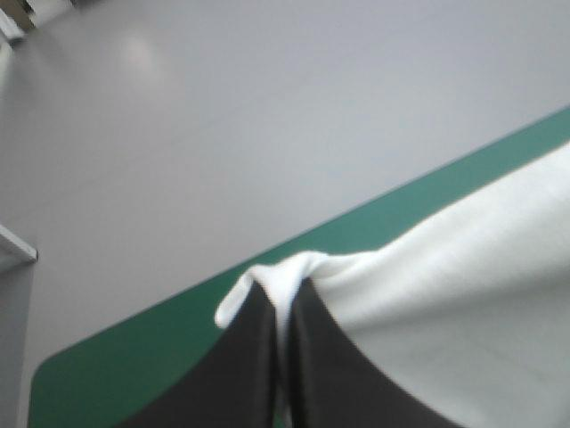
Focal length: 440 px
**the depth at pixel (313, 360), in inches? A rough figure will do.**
3

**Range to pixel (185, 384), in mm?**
71

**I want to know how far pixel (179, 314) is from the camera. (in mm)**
644

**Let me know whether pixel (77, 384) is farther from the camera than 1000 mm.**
No

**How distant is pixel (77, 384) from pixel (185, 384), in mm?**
657

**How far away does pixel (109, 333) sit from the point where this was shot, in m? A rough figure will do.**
0.66

